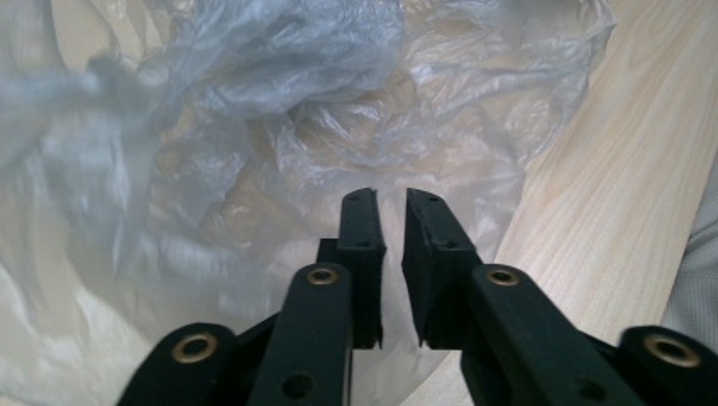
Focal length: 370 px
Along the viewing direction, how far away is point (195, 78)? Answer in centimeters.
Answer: 21.3
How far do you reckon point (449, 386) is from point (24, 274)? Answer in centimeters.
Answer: 18.9
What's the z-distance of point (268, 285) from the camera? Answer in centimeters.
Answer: 16.5
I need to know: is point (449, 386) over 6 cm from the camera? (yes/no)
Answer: Yes.
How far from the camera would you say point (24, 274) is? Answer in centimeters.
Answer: 16.1
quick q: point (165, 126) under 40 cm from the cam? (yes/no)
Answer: Yes.
